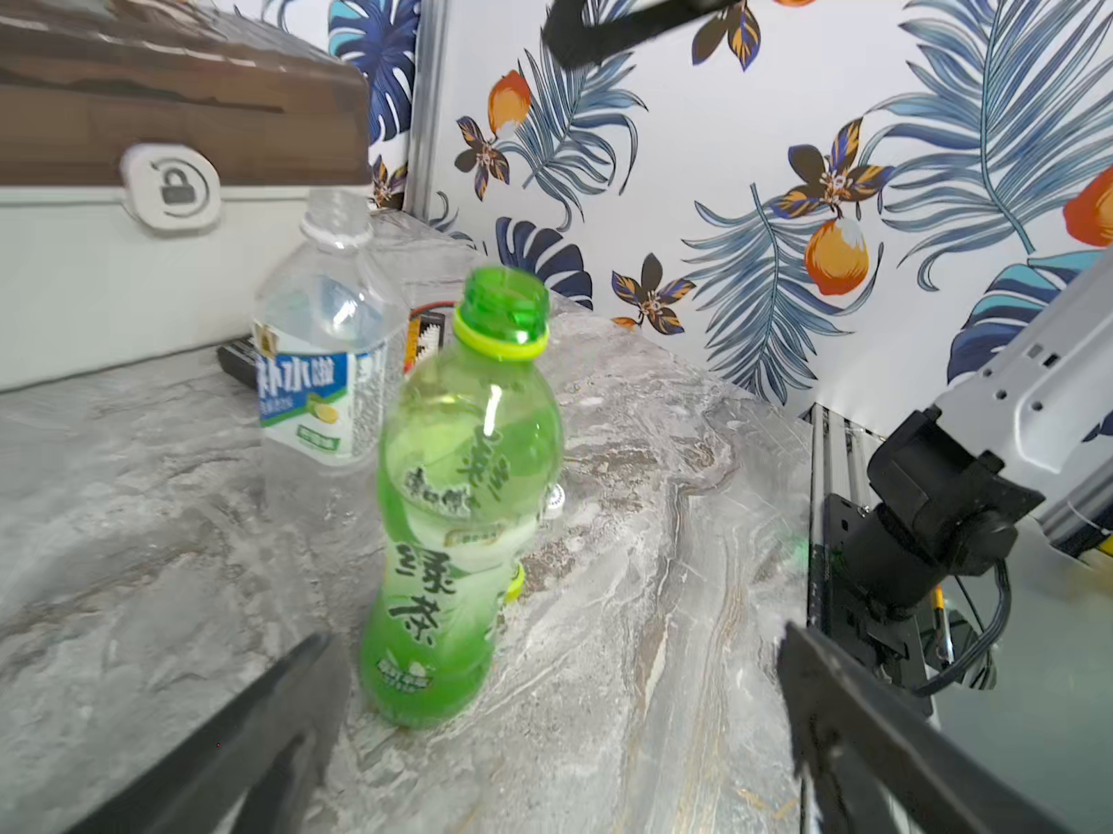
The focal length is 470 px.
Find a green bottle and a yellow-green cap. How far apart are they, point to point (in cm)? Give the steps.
Green bottle: at (472, 436), depth ≈ 15.8 cm
Yellow-green cap: at (504, 302), depth ≈ 15.3 cm
Difference across the image ≈ 4.3 cm
Depth difference = 15.8 − 15.3 = 0.5 cm
Distance = √(difference across the image² + depth difference²) = √(4.3² + 0.5²) = 4.3 cm
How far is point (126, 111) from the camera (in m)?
0.287
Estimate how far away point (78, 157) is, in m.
0.278
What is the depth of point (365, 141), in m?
0.420
